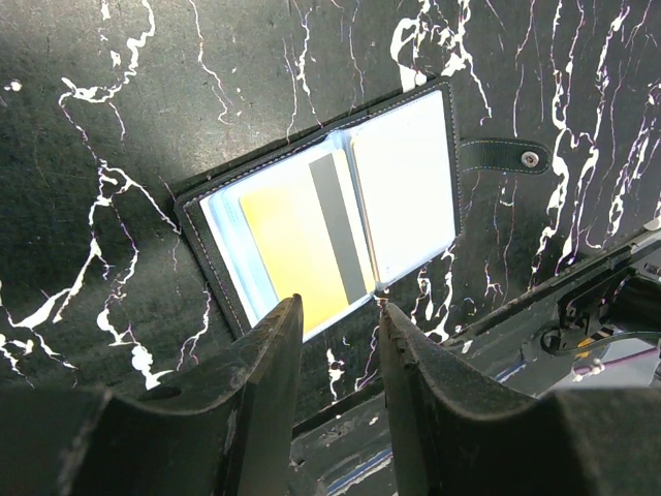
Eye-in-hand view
Which sits closer to the camera, pixel column 590, row 114 or pixel column 270, row 459, in this frame?
(A) pixel column 270, row 459 (B) pixel column 590, row 114
Answer: (A)
Depth-wise, which is further back, pixel column 489, row 282 or pixel column 437, row 244?
(A) pixel column 437, row 244 (B) pixel column 489, row 282
Answer: (B)
Where along the depth axis is pixel column 472, row 251, counting from the camera?
(A) 56.0 cm (B) 16.9 cm (C) 102.2 cm (D) 30.7 cm
Answer: (D)
How far away does pixel column 548, row 118 sit from the point where this was shot?
(A) 30.2 cm (B) 7.3 cm (C) 14.9 cm (D) 61.3 cm
Answer: (A)
How far off is pixel column 410, row 297 from whoever took this picture?
(A) 28.9 cm (B) 53.2 cm (C) 98.0 cm (D) 15.7 cm
Answer: (A)
